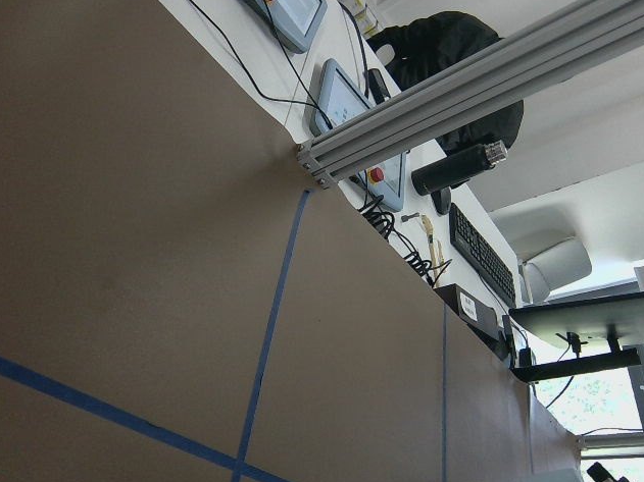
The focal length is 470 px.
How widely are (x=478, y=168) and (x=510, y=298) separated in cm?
58.8

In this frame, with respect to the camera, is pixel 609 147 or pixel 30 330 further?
pixel 609 147

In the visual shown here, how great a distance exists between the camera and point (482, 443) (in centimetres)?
83.0

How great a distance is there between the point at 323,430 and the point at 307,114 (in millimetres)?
580

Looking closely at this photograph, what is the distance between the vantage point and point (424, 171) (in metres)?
1.194

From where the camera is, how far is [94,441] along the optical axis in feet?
1.086

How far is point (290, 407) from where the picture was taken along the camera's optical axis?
0.491 meters

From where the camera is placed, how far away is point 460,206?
4.757ft

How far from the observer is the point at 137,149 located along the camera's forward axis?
435mm

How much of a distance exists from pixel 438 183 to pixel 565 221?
1557mm

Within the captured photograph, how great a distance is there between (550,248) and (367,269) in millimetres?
2064

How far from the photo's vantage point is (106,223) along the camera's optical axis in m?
0.388

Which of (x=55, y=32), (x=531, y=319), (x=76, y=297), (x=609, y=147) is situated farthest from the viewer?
(x=609, y=147)

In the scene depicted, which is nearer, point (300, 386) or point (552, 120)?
point (300, 386)

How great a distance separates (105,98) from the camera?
0.423m

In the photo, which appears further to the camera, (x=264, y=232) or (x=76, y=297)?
(x=264, y=232)

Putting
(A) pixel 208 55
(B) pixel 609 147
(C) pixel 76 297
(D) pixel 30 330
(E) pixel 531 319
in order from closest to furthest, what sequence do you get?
(D) pixel 30 330 → (C) pixel 76 297 → (A) pixel 208 55 → (E) pixel 531 319 → (B) pixel 609 147

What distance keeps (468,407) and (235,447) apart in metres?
0.542

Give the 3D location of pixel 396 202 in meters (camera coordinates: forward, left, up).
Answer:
(1.019, -0.160, 0.083)

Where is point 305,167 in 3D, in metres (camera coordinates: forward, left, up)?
(0.632, 0.022, 0.098)

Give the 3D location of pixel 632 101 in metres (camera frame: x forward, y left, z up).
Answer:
(2.214, -1.450, 0.654)

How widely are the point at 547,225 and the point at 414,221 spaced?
5.316 ft

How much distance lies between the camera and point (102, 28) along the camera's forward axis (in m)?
0.442
